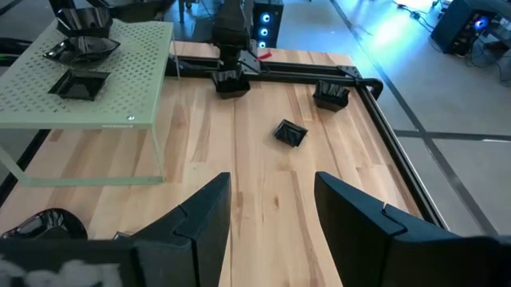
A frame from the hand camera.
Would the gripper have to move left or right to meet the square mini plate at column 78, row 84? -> left
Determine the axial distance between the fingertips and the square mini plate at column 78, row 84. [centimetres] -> 28.5
